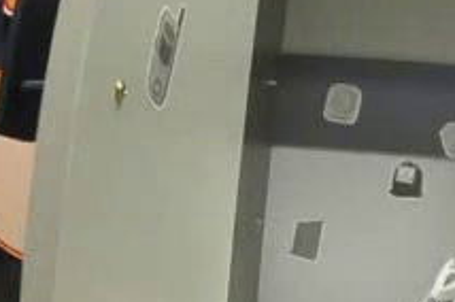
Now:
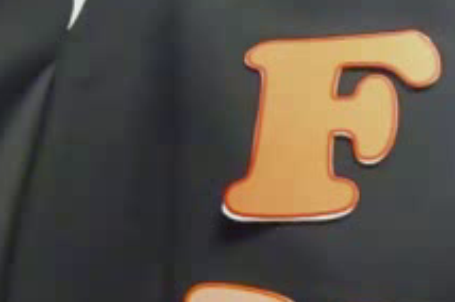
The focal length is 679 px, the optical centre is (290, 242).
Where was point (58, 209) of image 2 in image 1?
out of view
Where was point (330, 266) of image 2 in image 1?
hidden
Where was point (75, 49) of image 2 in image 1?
out of view
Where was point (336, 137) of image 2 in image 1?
out of view
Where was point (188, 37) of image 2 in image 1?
out of view
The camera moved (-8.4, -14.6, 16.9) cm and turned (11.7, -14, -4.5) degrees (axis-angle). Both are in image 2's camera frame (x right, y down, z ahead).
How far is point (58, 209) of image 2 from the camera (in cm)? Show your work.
Match in image 1: out of view, so can't triangulate
Depth by eye ≈ 86.9 cm
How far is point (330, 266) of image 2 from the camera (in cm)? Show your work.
Match in image 1: hidden, so can't triangulate
Depth by eye ≈ 84.1 cm
